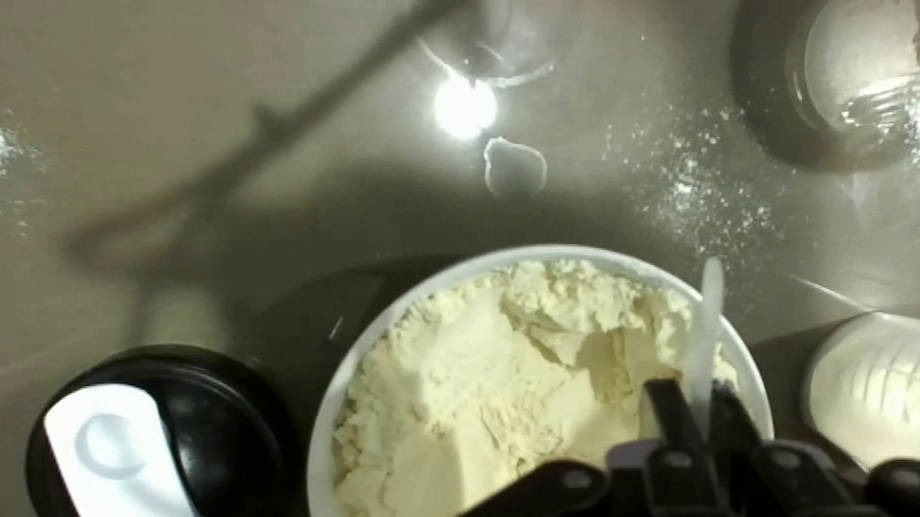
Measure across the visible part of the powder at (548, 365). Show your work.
True size ≈ 12.9 cm
Endpoints: (337, 457), (689, 305)
Apparent size = √((689 − 337)² + (457 − 305)²) = 383 px
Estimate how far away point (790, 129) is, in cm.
31.0
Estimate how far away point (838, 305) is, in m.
0.334
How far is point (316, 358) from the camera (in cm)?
29.8
